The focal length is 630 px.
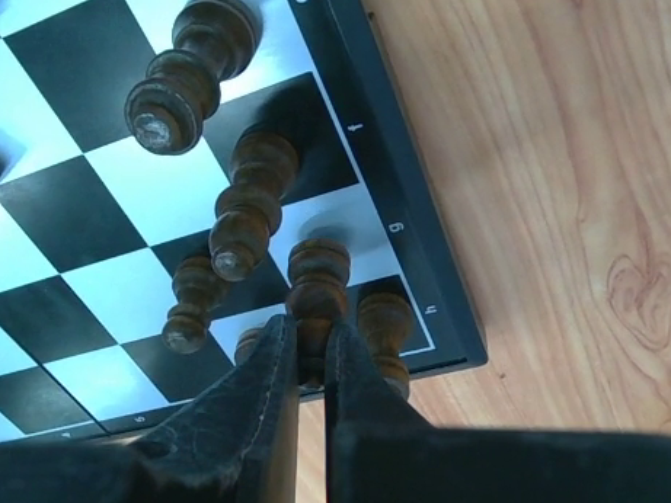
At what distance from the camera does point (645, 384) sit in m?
0.222

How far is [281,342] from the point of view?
12.1 cm

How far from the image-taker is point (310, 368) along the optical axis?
0.407 ft

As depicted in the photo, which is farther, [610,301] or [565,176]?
[610,301]

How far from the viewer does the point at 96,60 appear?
14.3 cm

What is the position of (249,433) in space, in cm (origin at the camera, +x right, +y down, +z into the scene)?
(-1.1, 2.3, 7.9)

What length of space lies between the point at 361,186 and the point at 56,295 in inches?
4.00

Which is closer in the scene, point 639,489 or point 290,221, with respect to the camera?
point 639,489

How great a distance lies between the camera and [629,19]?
5.75 inches

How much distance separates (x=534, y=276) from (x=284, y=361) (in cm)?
11.2

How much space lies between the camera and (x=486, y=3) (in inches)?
5.75

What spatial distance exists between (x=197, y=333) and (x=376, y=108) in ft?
0.241

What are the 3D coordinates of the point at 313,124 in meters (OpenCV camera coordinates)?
(-0.005, -0.030, 0.150)

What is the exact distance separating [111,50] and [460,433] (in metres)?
0.134

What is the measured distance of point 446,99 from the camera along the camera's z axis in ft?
0.529

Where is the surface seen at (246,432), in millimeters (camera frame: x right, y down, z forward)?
(-11, 23, 79)

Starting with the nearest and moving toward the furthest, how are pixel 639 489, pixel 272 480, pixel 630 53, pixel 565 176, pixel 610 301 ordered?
1. pixel 639 489
2. pixel 272 480
3. pixel 630 53
4. pixel 565 176
5. pixel 610 301

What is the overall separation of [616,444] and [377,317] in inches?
5.69

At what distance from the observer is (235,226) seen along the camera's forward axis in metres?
0.128

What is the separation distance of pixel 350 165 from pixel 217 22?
48 mm

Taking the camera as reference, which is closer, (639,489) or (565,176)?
(639,489)

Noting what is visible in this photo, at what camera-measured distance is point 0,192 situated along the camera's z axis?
0.168 metres

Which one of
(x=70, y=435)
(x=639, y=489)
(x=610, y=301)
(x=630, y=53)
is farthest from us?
(x=70, y=435)
